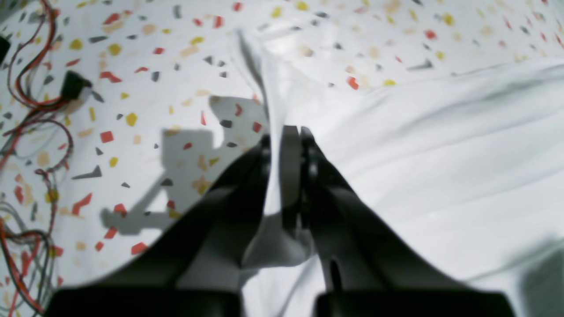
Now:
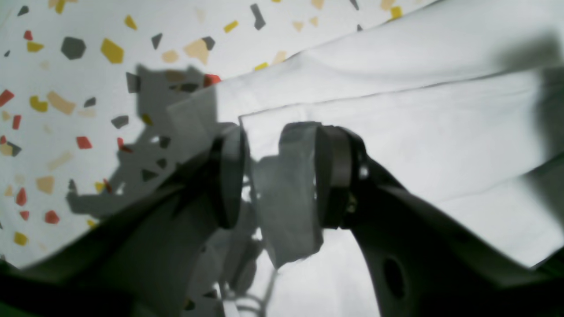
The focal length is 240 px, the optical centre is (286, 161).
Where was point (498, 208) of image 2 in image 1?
out of view
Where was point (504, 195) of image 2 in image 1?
out of view
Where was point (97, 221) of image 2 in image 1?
out of view
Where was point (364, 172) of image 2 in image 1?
on the gripper
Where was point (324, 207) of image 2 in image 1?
on the gripper
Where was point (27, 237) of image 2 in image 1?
out of view
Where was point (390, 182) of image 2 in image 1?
on the gripper
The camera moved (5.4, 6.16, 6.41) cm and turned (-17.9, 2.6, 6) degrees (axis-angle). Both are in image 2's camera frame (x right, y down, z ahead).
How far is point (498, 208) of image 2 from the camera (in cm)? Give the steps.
Match in image 1: out of view, so can't triangulate
Depth ≈ 16.7 cm
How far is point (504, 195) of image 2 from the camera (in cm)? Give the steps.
Match in image 1: out of view, so can't triangulate
Depth ≈ 16.6 cm
